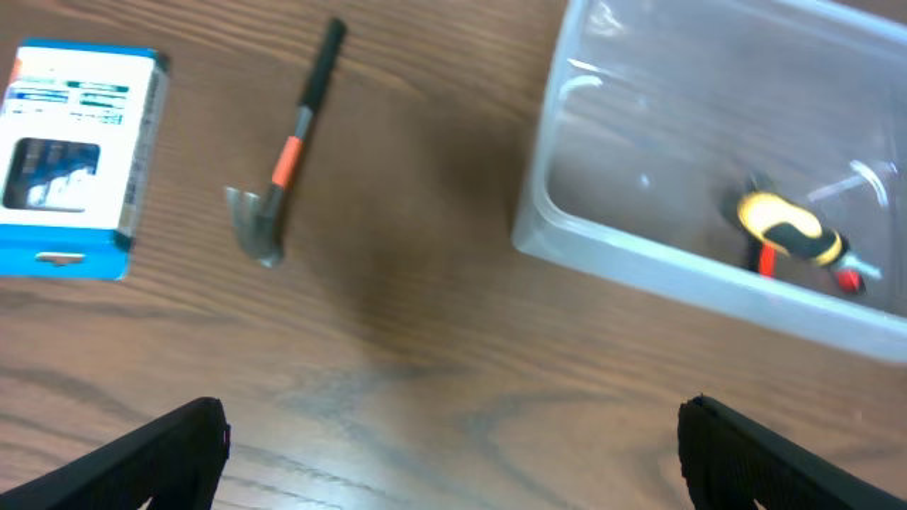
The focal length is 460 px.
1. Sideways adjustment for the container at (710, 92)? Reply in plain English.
Should be 20 cm to the right.
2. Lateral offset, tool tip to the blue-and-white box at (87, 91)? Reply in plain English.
Looks like 23 cm to the left.
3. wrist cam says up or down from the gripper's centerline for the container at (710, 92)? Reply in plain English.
Move up in the image.
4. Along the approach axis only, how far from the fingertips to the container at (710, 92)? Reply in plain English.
Approx. 32 cm.
